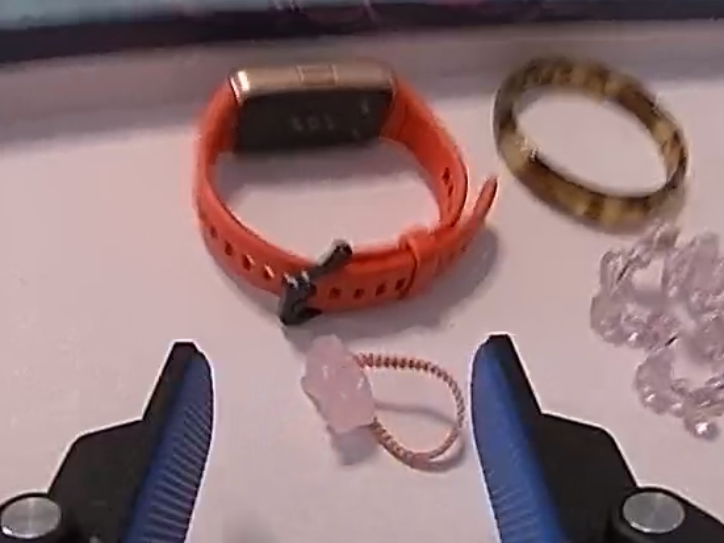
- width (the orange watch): 2.6 inches
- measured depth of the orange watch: 7.9 inches
